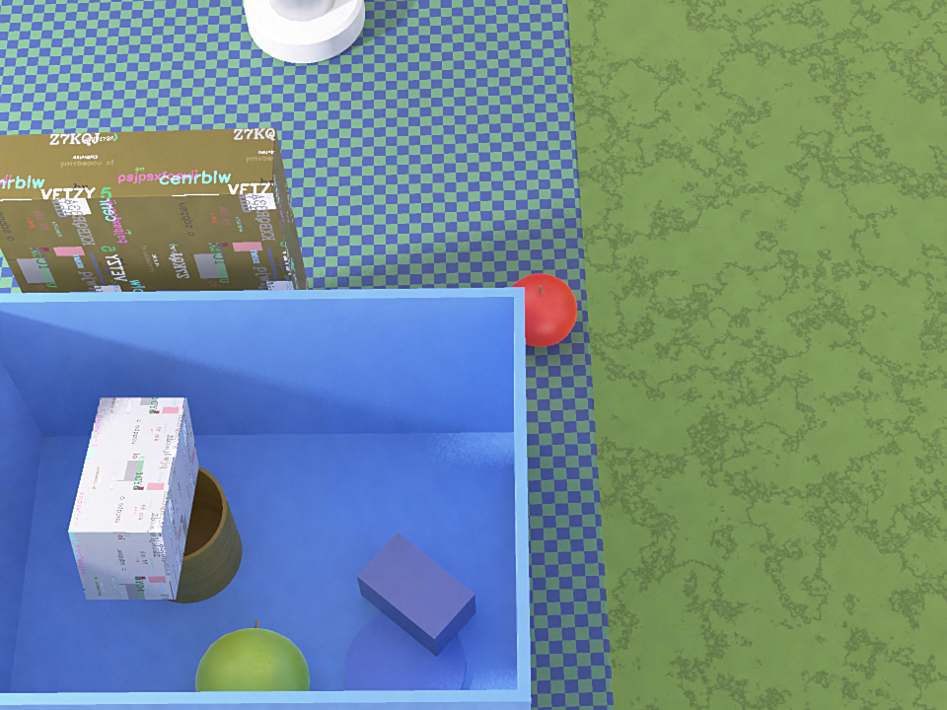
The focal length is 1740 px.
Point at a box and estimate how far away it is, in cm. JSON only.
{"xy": [135, 499], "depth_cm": 119.0}
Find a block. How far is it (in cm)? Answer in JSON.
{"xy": [417, 594], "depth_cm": 130.1}
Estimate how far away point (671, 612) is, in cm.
203.9
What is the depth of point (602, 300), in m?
2.24
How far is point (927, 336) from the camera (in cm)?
220.8
